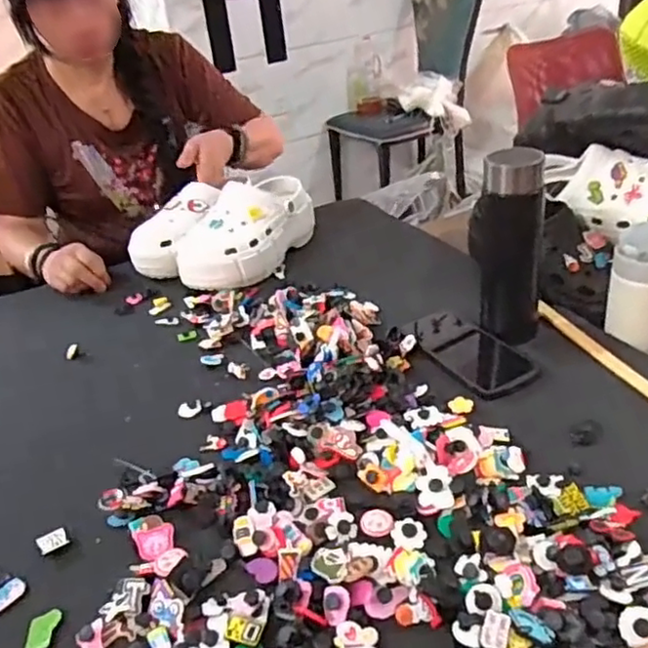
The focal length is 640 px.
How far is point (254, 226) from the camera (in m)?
0.91
